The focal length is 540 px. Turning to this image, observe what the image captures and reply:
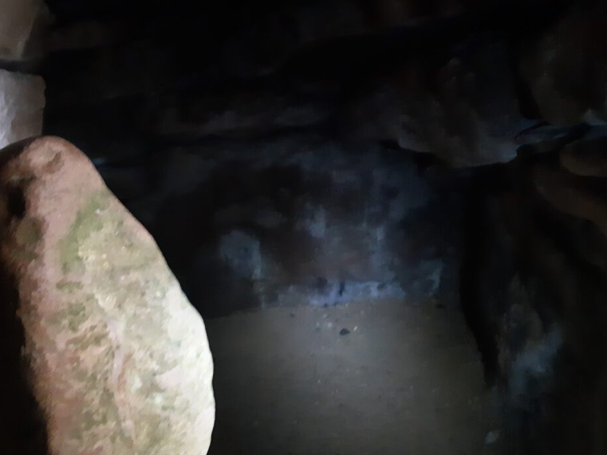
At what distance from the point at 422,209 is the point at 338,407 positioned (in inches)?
24.3

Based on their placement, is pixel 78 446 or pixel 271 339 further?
pixel 271 339

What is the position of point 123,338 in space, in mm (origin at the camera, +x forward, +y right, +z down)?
(638, -216, 134)

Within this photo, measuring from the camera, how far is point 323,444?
52.4 inches

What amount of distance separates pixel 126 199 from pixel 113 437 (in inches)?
39.7

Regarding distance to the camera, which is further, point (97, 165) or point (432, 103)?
point (97, 165)

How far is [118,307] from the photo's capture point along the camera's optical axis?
640 millimetres

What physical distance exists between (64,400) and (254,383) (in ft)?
3.07

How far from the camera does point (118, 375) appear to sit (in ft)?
2.05

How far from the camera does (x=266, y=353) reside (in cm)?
155

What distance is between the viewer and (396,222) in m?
1.60

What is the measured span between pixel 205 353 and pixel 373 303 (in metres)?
0.98

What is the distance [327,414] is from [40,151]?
103 cm

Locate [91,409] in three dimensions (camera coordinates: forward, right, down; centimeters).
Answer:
(60, -24, 21)

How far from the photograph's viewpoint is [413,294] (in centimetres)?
167

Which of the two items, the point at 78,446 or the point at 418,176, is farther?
the point at 418,176

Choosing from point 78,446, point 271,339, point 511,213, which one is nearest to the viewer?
point 78,446

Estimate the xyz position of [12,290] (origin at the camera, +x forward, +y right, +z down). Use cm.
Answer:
(58, -32, 7)

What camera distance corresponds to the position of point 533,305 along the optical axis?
124 centimetres

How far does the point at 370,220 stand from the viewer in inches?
62.5

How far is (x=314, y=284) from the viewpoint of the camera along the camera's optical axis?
165 centimetres

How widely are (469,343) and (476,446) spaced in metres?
0.31

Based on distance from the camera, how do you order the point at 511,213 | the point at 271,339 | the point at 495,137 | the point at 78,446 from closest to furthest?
the point at 78,446
the point at 495,137
the point at 511,213
the point at 271,339
